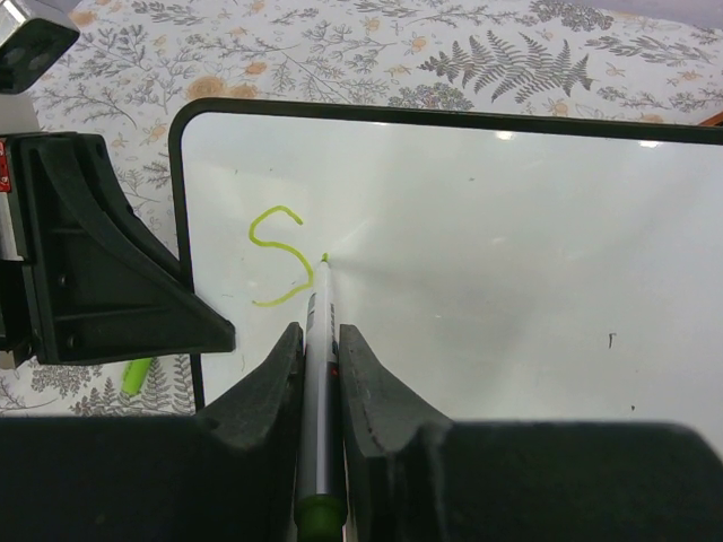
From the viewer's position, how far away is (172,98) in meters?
0.478

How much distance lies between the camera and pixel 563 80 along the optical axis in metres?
0.460

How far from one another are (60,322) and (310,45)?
40.4 centimetres

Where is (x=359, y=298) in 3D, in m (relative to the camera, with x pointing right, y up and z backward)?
(-0.001, -0.013, -0.228)

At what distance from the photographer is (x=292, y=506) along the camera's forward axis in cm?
8.2

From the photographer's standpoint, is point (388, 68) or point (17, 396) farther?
point (388, 68)

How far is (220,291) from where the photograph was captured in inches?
8.91

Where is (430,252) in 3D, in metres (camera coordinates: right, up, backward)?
(0.030, 0.008, -0.214)

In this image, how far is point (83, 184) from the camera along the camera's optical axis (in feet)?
0.660

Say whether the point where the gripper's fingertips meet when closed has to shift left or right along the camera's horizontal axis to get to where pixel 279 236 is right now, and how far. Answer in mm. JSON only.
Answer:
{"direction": "left", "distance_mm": 24}

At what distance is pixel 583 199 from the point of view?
0.659ft

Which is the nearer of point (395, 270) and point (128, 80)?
point (395, 270)

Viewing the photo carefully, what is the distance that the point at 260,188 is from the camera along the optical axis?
8.04 inches

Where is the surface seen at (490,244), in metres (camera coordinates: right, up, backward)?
(0.054, 0.011, -0.211)

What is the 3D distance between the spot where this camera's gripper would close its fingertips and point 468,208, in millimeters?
90

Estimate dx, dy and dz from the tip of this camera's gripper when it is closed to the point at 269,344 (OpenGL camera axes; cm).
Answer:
(-3.4, -1.6, -8.8)

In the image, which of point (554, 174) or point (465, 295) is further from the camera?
point (465, 295)

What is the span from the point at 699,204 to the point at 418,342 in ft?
0.413

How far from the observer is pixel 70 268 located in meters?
0.203

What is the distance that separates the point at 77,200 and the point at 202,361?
99mm

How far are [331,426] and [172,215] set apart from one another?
0.354 metres

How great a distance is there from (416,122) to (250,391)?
0.441 ft

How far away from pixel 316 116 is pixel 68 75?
1.514 ft

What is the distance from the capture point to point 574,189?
199mm

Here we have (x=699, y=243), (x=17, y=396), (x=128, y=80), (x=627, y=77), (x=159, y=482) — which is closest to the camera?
(x=159, y=482)

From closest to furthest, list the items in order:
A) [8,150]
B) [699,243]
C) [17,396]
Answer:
[8,150], [699,243], [17,396]

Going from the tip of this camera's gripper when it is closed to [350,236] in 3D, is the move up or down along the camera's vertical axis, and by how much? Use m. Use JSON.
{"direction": "up", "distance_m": 0.035}
